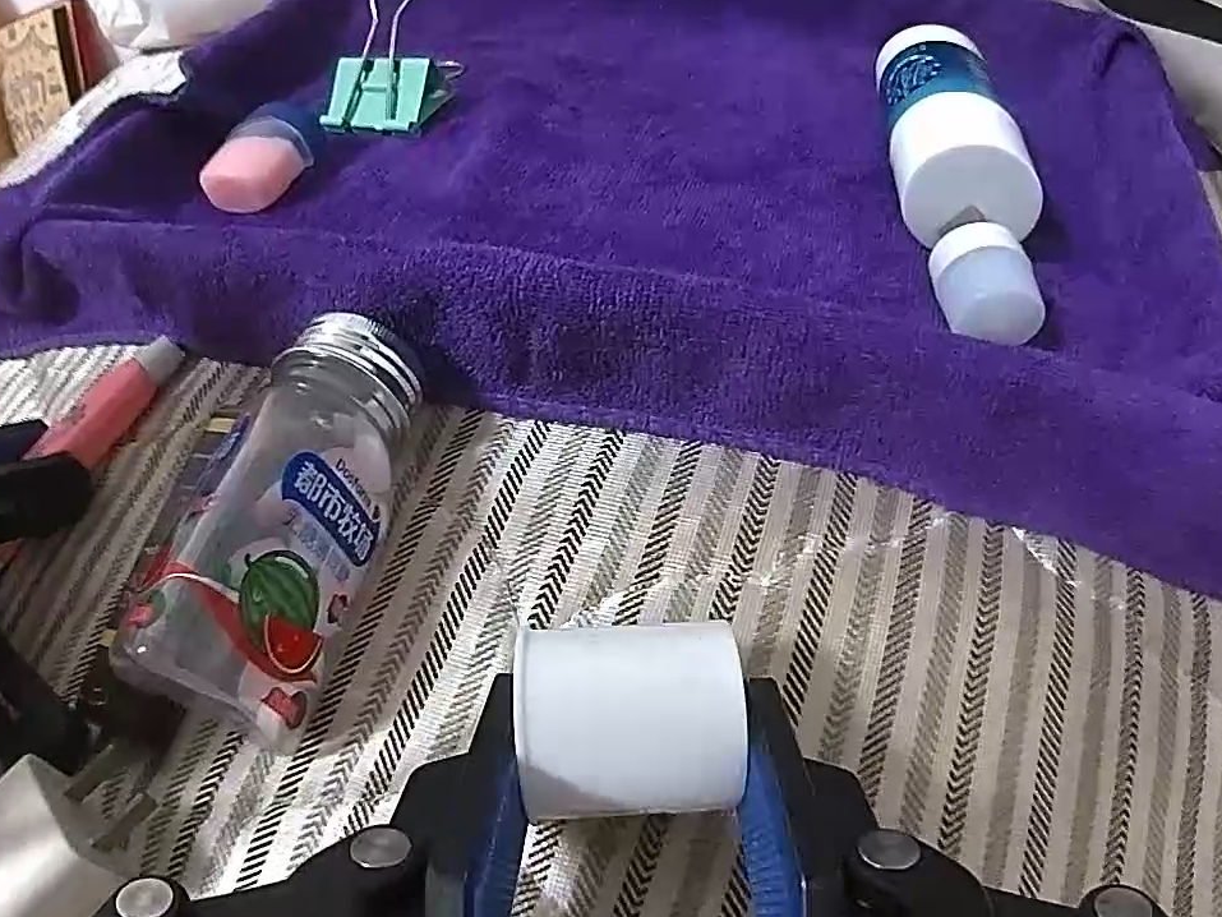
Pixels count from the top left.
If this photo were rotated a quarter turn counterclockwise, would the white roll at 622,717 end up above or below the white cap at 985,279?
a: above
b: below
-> b
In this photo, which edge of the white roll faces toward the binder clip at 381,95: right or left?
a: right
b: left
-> b
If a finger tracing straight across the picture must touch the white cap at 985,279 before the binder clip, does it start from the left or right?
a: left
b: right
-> b
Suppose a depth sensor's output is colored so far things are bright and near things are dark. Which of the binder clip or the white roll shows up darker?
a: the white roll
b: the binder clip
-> a
